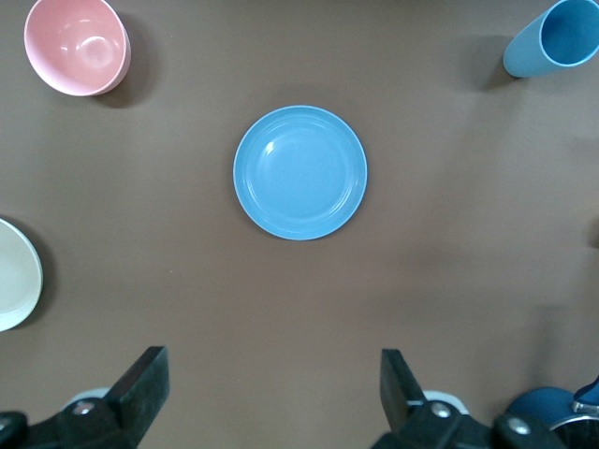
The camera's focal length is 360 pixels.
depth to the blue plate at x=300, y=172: 55.5 cm
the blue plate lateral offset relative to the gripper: Right 1.3 cm
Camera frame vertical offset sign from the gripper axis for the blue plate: Up
